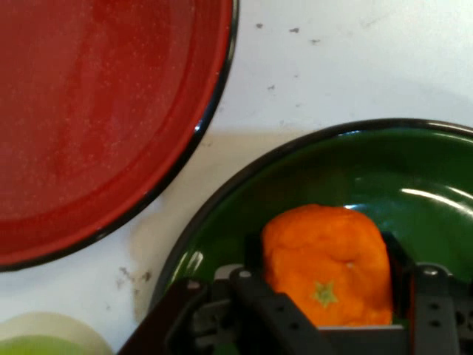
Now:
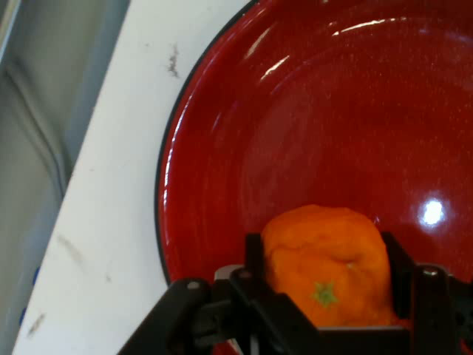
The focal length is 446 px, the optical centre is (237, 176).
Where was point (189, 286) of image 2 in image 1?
on the gripper
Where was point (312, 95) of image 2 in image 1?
out of view
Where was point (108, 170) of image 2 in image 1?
out of view
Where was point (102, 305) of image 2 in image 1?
out of view
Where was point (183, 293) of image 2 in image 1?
on the gripper
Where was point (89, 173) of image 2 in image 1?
out of view
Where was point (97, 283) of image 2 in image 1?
out of view
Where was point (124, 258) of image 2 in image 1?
out of view
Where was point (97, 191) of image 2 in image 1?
out of view
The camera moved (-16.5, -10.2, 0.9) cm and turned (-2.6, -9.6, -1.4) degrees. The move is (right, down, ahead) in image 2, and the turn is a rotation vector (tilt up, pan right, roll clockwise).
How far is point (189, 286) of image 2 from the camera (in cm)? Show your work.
Match in image 1: it moves with the camera, so can't triangulate
Estimated depth ≈ 13.5 cm
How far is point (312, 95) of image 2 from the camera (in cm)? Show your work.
Match in image 1: out of view, so can't triangulate
Estimated depth ≈ 24.9 cm
